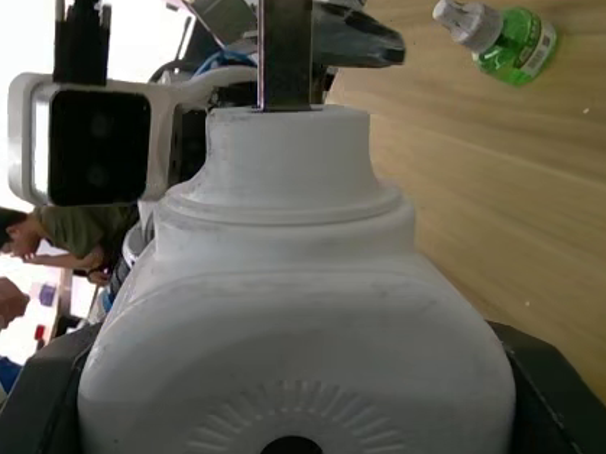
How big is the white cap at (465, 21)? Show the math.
Real size ≈ 4.5 cm
Edge pixels: (435, 6), (498, 37)
Size in the image = √((498 - 435)² + (37 - 6)²) = 70 px
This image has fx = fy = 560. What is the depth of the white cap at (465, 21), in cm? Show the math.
Depth = focal length · real size / size in the image = 560 · 4.5 / 70 = 36.0 cm
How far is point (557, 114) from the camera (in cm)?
35.3
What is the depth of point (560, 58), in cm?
36.0
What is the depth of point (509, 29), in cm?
35.2
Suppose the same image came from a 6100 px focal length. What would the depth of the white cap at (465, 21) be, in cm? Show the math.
Depth = focal length · real size / size in the image = 6100 · 4.5 / 70 = 392.1 cm
